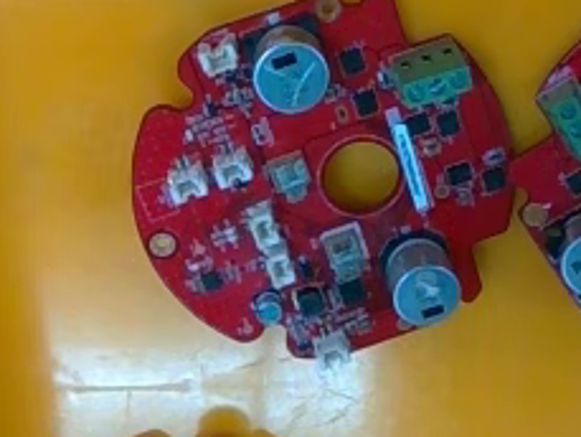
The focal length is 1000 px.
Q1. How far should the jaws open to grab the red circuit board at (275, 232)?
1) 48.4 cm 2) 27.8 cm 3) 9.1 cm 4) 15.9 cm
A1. 3

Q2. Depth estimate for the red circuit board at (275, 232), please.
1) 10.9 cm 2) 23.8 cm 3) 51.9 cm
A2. 2

